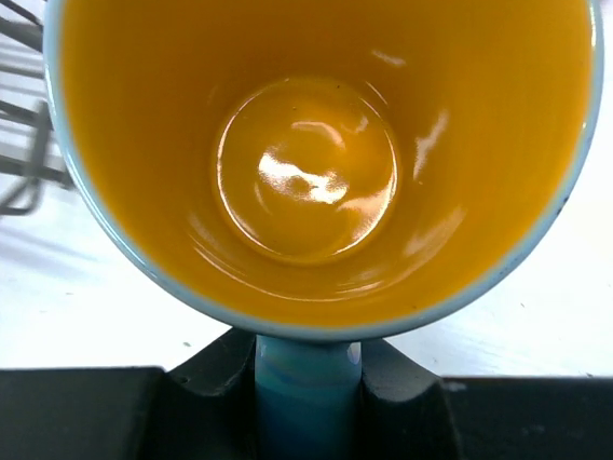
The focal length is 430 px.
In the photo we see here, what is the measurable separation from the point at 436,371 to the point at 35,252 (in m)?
0.275

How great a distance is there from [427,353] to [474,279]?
0.173 meters

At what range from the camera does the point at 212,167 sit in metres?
0.137

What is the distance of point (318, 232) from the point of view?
144 millimetres

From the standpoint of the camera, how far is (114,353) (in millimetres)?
273

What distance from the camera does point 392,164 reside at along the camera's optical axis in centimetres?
14.3

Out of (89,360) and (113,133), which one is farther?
(89,360)

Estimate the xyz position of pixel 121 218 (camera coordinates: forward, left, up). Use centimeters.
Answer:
(6.8, 3.0, 0.2)

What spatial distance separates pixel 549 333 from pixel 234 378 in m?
0.192

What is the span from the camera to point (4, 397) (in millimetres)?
33

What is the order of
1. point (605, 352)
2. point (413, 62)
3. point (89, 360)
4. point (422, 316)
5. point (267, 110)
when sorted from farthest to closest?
point (89, 360) > point (605, 352) > point (267, 110) > point (413, 62) > point (422, 316)

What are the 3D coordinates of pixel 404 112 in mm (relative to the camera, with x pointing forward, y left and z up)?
(129, -30, 35)

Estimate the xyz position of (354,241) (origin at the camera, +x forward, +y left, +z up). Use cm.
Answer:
(14.3, -1.6, -0.4)

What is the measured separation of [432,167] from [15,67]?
12.62 inches

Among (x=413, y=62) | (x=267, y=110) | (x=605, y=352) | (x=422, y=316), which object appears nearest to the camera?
(x=422, y=316)

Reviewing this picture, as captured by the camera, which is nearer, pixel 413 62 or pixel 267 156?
pixel 413 62

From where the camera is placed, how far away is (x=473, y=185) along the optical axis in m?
0.096

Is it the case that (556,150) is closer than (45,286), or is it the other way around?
(556,150)

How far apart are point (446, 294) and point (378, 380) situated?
0.022m

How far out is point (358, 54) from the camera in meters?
0.126

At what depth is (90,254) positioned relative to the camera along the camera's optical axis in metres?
0.282

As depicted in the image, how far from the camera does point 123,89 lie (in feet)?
0.283

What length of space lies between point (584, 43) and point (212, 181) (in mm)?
102
